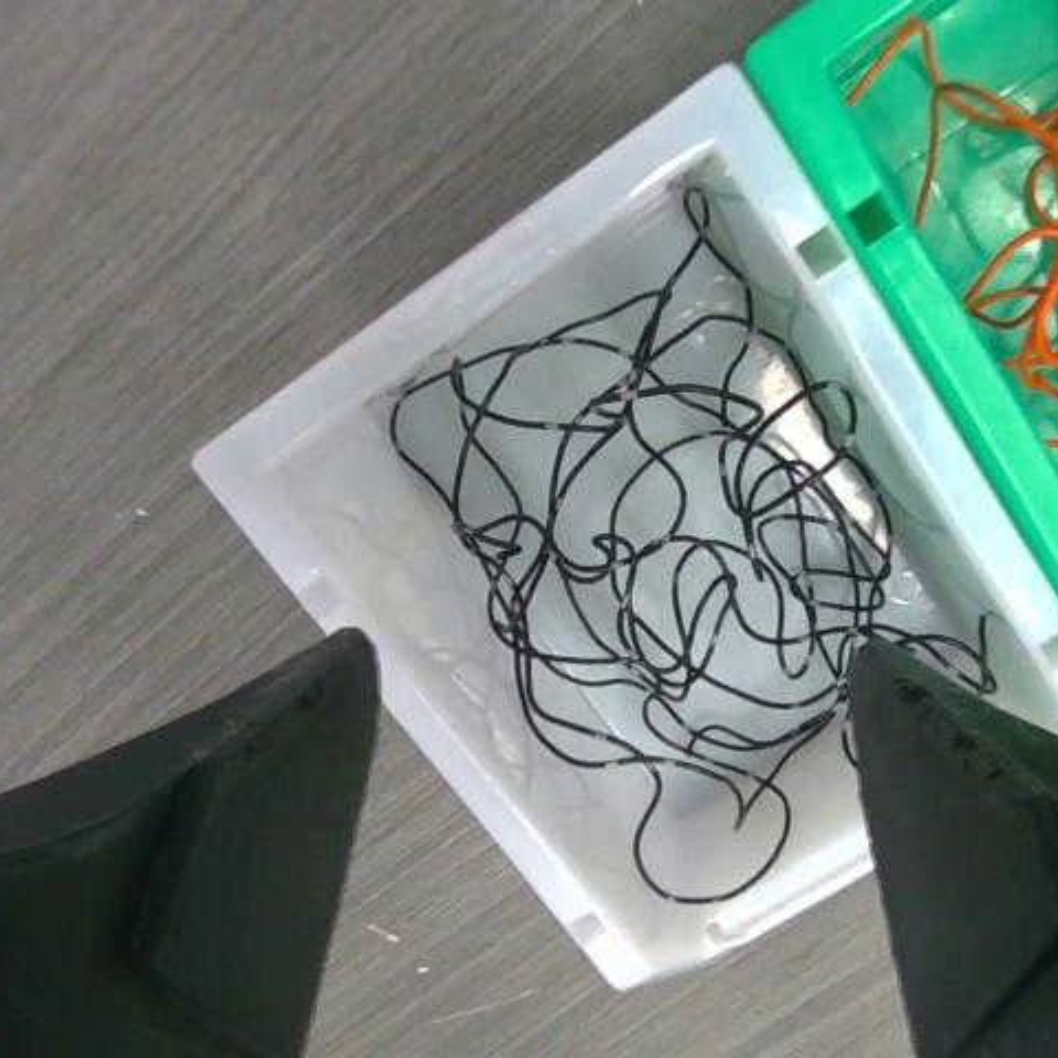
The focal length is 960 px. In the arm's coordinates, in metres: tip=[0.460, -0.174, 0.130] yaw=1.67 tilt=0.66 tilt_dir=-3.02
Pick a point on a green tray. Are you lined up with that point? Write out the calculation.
Green tray: at (1019, 45)
Spot straight below the gripper: (623, 516)
Error right in the picture ≈ 0.093 m
Error up in the picture ≈ 0.115 m
Picture right, in the arm's axes = (cos(yaw), sin(yaw)) = (cos(1.67), sin(1.67)) = (-0.099, 0.995)
Picture up, in the arm's axes = (-sin(yaw), cos(yaw)) = (-0.995, -0.099)
Move = error right × picture right + error up × picture up = 0.093 × (-0.099, 0.995) + 0.115 × (-0.995, -0.099) = (-0.124, 0.081) m
Target = tip + move = (0.460, -0.174) + (-0.124, 0.081) = (0.336, -0.093) m
Distance to move = √((-0.124)² + 0.081²) = 0.148 m
Lined up (within 0.02 m)? 0.148 ≥ 0.02, so no
